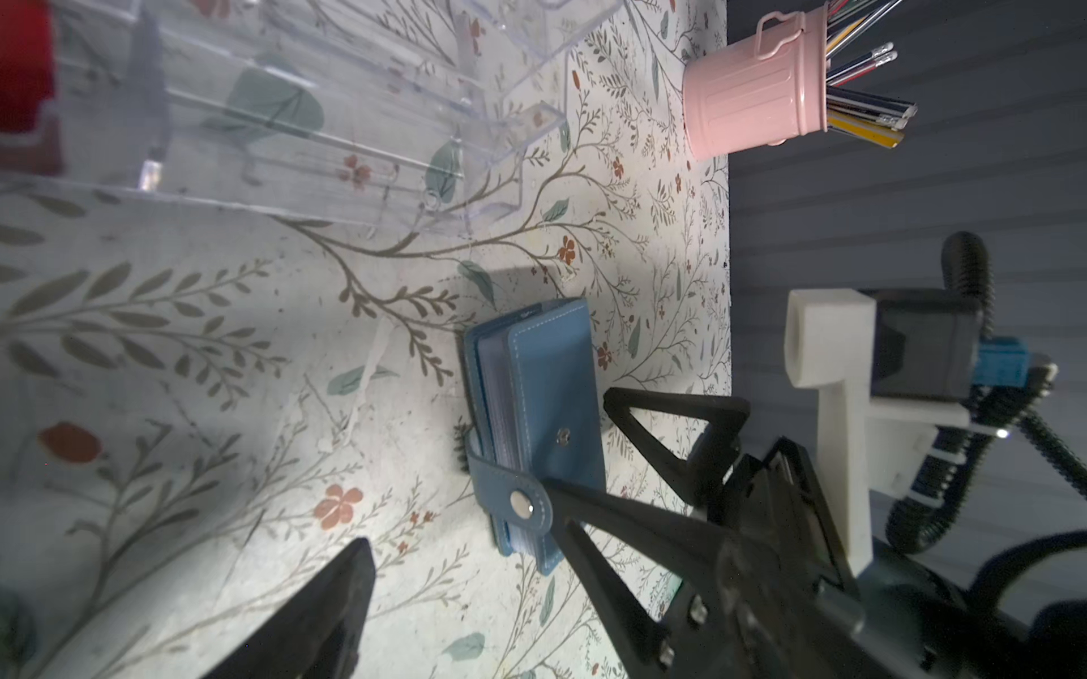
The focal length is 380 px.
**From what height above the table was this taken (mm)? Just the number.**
129

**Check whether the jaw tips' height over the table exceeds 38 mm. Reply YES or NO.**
YES

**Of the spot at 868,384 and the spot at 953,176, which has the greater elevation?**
spot at 953,176

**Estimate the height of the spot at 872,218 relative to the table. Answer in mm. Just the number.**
158

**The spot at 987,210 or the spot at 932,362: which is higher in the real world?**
spot at 987,210

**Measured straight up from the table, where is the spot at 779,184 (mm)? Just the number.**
53

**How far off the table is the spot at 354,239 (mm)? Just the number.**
0

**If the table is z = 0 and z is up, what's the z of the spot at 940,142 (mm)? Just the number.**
217

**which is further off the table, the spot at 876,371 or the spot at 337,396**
spot at 876,371

